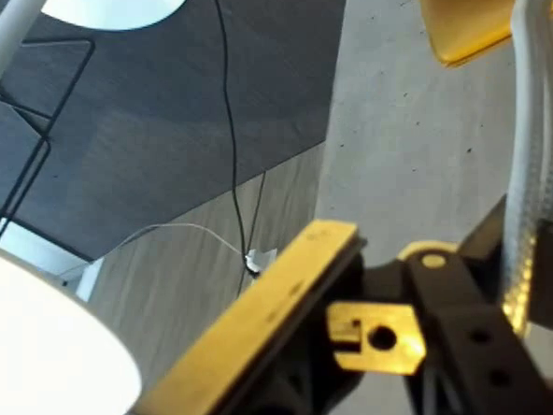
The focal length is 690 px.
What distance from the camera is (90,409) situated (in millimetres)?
1195

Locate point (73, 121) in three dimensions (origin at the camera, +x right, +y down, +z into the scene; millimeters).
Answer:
(-602, -266, 2198)

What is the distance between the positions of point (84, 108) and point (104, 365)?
1252 millimetres

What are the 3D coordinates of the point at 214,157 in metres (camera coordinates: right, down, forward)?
(-0.188, -0.159, 2.205)

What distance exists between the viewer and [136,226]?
2603 mm

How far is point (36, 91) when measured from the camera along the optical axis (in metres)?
2.12

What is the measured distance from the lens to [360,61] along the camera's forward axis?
97.6 cm

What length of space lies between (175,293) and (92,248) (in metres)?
0.61

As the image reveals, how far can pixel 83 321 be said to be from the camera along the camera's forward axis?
3.074ft

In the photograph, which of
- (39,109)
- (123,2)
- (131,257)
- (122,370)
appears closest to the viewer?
(122,370)

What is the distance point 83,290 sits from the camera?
113.22 inches

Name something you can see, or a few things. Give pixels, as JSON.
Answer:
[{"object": "pale braided cord", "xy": [540, 27]}]

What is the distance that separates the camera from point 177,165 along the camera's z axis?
227.8 cm

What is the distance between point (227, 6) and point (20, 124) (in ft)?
2.87

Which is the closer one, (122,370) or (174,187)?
(122,370)

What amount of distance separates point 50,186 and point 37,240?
384 mm

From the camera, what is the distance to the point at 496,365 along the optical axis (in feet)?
0.29

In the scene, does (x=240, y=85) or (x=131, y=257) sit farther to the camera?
(x=131, y=257)
